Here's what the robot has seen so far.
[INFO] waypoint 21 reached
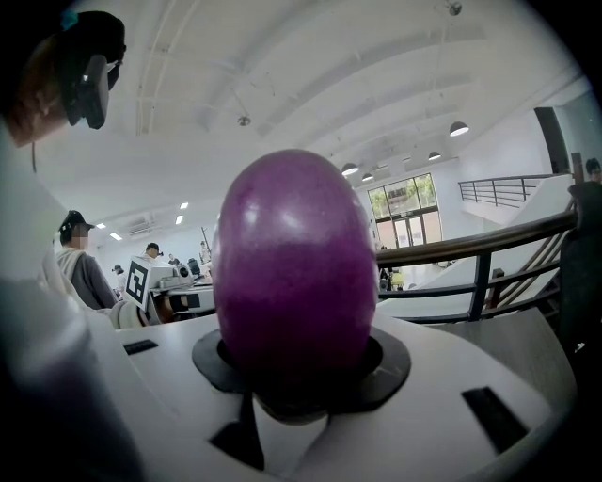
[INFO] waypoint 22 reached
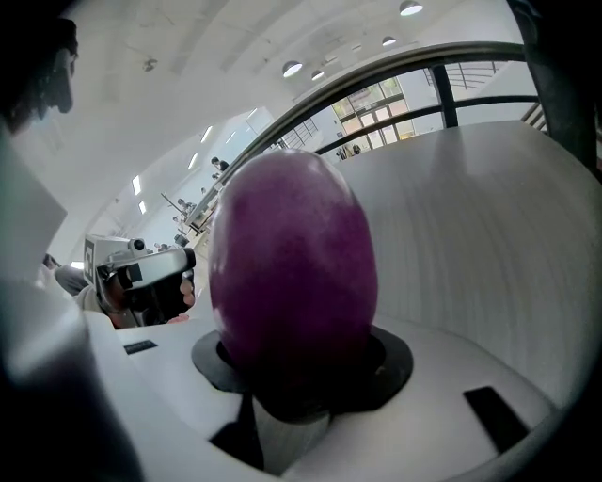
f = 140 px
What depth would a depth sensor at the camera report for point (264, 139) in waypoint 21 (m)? 3.38
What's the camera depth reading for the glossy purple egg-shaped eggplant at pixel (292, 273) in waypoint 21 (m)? 0.05
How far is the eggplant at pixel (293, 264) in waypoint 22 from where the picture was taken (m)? 0.07
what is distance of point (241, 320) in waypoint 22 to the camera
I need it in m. 0.07
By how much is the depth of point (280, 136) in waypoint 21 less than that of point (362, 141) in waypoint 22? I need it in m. 2.43
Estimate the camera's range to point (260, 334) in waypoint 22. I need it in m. 0.07
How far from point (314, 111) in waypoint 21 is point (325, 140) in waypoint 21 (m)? 1.34
